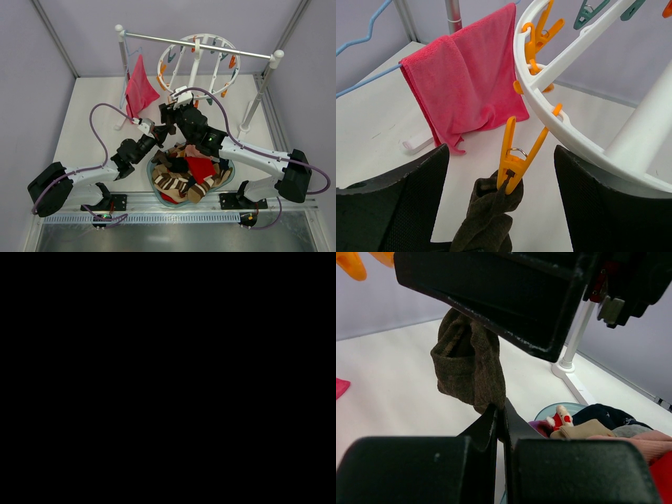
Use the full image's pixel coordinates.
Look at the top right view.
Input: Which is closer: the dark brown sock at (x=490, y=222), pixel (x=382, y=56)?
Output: the dark brown sock at (x=490, y=222)
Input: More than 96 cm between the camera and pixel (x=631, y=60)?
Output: no
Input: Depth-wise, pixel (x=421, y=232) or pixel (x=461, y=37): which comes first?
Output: pixel (x=421, y=232)
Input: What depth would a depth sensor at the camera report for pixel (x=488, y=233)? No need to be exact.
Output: about 17 cm
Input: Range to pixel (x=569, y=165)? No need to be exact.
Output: about 11 cm
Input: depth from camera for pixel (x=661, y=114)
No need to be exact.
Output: about 11 cm
